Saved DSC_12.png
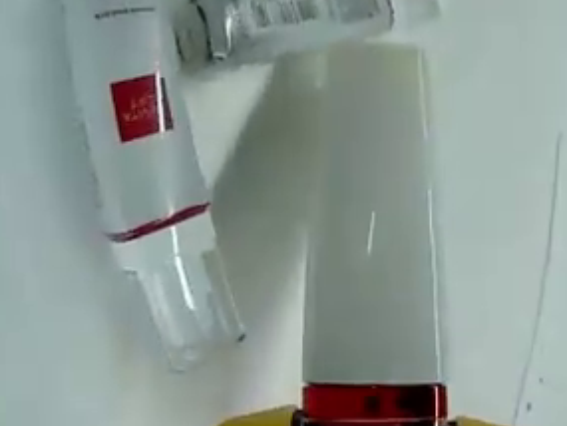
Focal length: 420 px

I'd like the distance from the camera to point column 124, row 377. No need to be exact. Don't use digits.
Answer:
one hundred twenty-eight millimetres
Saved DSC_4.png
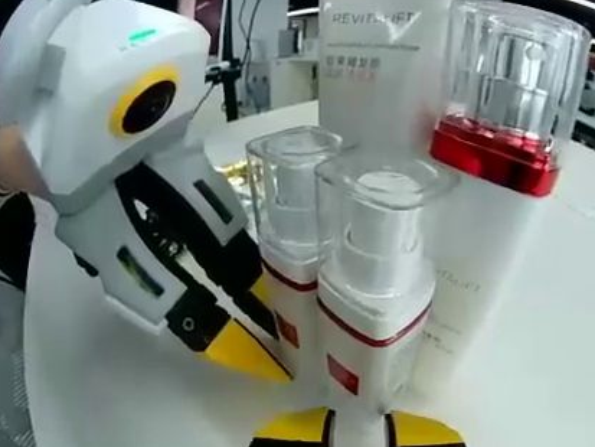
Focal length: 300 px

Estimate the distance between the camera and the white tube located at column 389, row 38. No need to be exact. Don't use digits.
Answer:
eighty-three millimetres
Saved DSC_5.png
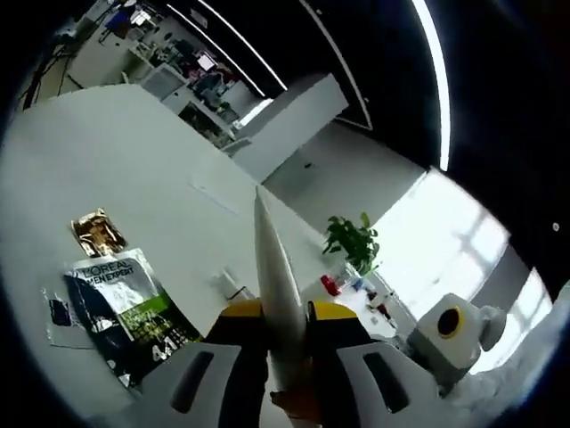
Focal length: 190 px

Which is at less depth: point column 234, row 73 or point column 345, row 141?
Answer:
point column 345, row 141
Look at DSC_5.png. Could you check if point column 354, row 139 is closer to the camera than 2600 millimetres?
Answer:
no
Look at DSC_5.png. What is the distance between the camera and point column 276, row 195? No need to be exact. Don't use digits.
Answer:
three thousand seven hundred seventy-four millimetres
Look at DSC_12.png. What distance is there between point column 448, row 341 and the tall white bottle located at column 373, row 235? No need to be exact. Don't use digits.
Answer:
one hundred fifty-four millimetres
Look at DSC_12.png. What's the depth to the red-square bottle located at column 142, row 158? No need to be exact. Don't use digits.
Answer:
one hundred four millimetres
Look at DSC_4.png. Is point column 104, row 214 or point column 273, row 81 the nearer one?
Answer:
point column 104, row 214
